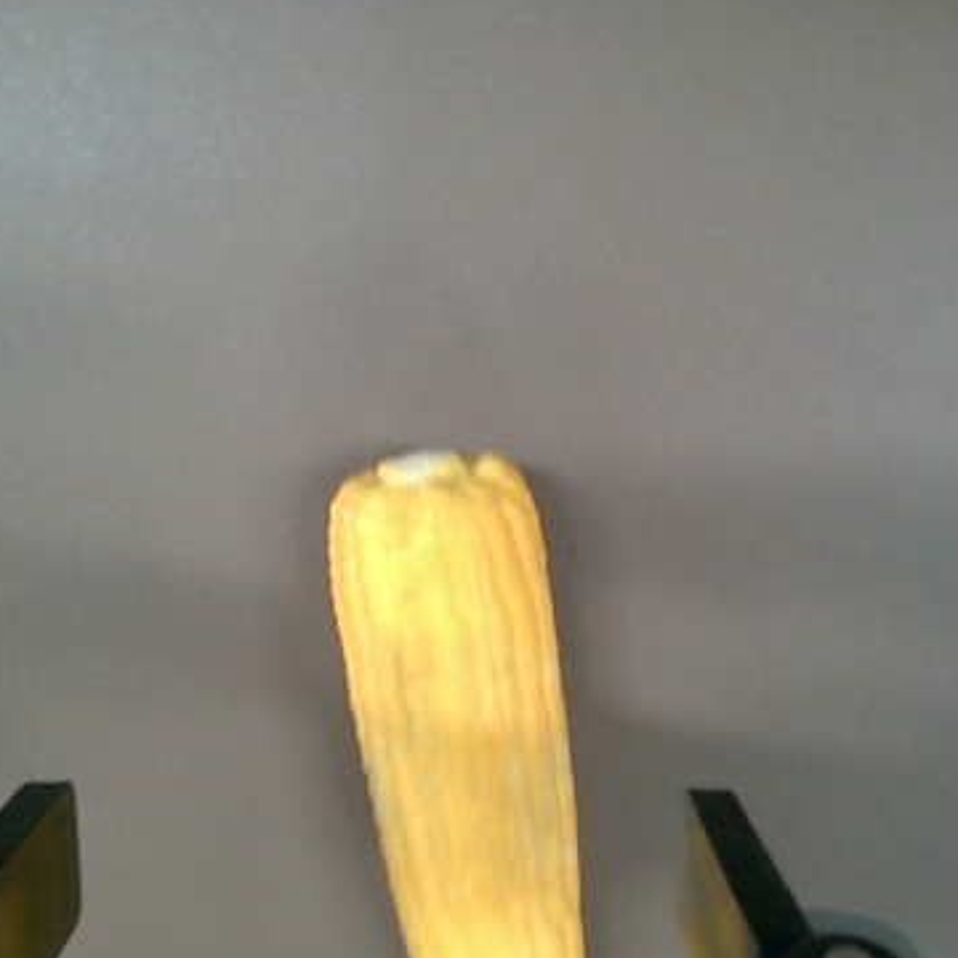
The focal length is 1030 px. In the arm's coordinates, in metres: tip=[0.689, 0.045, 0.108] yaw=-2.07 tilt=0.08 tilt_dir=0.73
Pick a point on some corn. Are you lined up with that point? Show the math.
Corn: pixel (440, 586)
Where the gripper would land: (427, 678)
Offset right in the picture ~ 0.004 m
Offset up in the picture ~ 0.020 m
Picture right, in the arm's axes = (cos(yaw), sin(yaw)) = (cos(-2.07), sin(-2.07)) = (-0.479, -0.878)
Picture up, in the arm's axes = (-sin(yaw), cos(yaw)) = (0.878, -0.479)
Move = offset right * picture right + offset up * picture up = 0.004 * (-0.479, -0.878) + 0.020 * (0.878, -0.479) = (0.016, -0.013) m
Goal = tip + move = (0.689, 0.045) + (0.016, -0.013) = (0.705, 0.032) m
Length of the move = sqrt(0.016**2 + (-0.013)**2) = 0.021 m
Lined up (within 0.02 m)? 0.021 >= 0.02, so no
